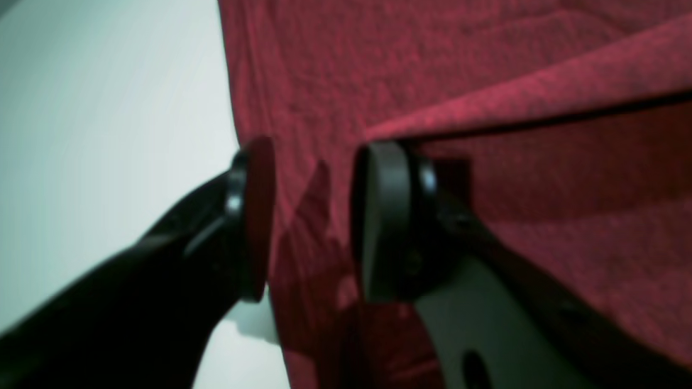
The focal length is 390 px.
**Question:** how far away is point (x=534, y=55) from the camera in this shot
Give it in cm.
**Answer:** Its depth is about 15.1 cm.

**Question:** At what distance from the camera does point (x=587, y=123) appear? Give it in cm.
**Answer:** It's 13.8 cm away.

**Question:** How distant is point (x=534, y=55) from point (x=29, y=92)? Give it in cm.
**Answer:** They're about 40.0 cm apart.

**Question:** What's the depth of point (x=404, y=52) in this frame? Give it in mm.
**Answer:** It's roughly 176 mm from the lens.

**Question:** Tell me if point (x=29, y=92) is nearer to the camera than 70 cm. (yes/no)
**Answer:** yes

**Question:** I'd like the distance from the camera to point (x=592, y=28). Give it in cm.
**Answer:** The depth is 14.4 cm.

